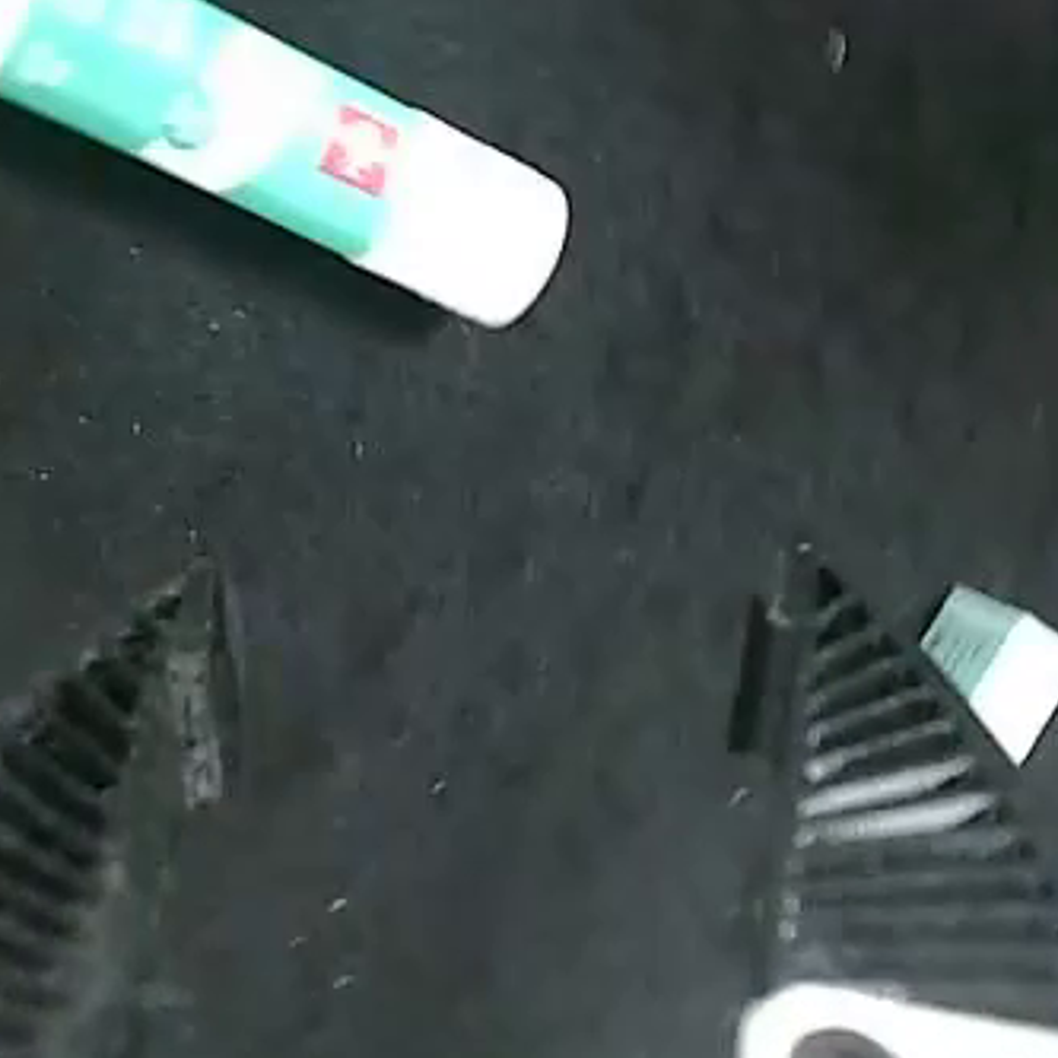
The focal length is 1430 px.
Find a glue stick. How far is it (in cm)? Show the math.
Pixel: (14, 4)
Endpoints: (191, 182), (260, 32)
Size in the image = √((260 − 191)² + (182 − 32)²) = 165 px
True size ≈ 1.8 cm
Distance = focal length × true size ÷ size in the image = 1430 × 1.8 ÷ 165 = 15.6 cm
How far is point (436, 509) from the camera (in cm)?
19.2
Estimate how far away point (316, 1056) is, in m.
0.202
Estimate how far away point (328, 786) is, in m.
0.194
